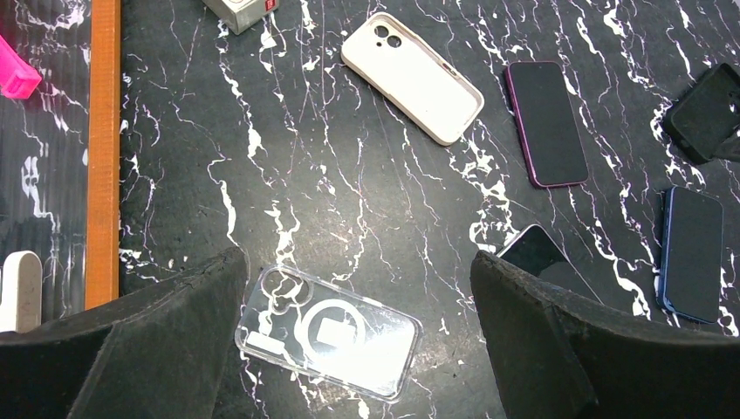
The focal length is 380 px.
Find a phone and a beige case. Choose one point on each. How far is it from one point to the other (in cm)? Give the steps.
Phone: at (535, 82), depth ≈ 42.4 cm
Beige case: at (404, 69), depth ≈ 39.4 cm
Offset across the image ≈ 15.2 cm
Depth offset = 42.4 - 39.4 = 3.0 cm
Straight-line distance = √(offset across the image² + depth offset²) = √(15.2² + 3.0²) = 15.5 cm
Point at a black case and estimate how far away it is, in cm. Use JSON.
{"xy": [702, 118], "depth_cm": 46.9}
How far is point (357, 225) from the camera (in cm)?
35.1
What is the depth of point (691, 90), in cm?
47.7
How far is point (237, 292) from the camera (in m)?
0.14
